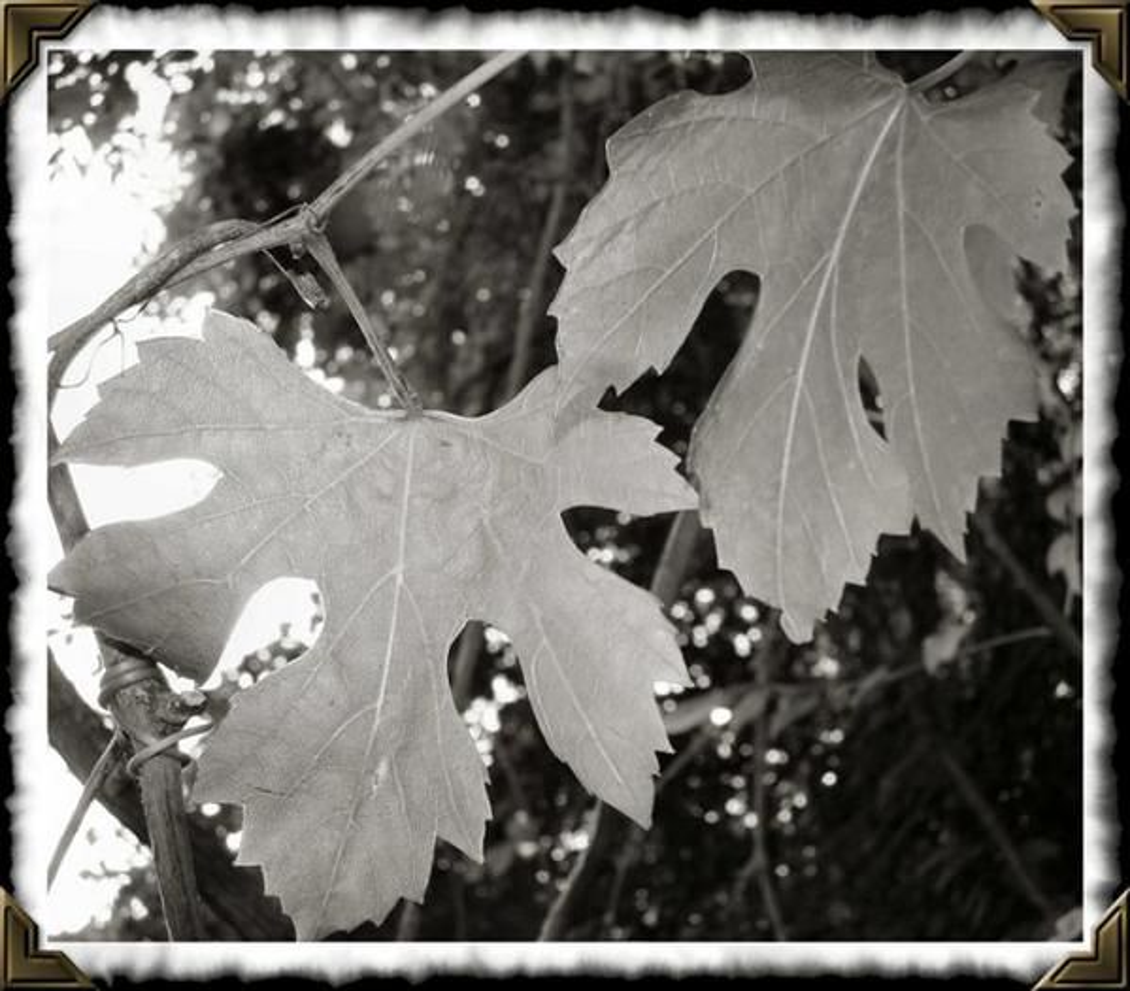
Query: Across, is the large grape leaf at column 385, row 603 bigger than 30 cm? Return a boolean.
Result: False
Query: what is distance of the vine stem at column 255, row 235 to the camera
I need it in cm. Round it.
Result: Approx. 47 cm.
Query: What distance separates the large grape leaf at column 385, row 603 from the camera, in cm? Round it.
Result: Approx. 49 cm.
